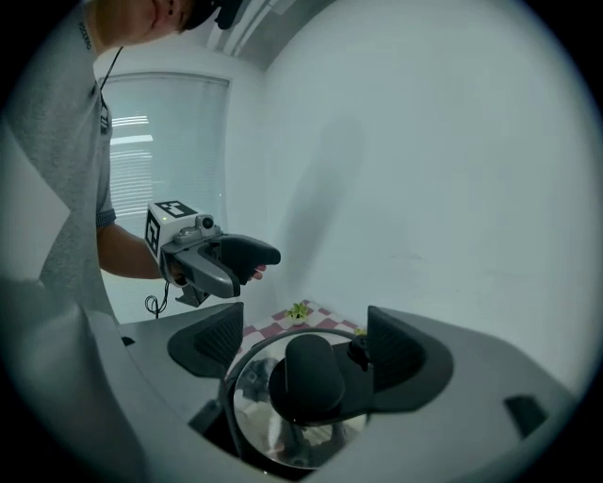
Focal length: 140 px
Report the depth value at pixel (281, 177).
30.9 inches
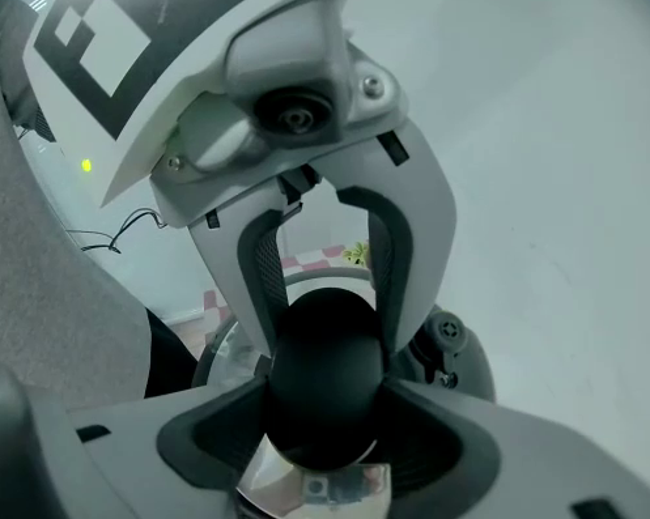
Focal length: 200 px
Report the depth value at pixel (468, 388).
3.9 inches
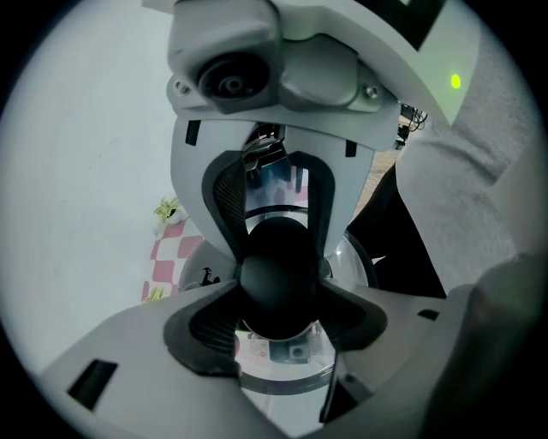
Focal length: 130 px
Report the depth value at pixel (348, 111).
1.9 inches
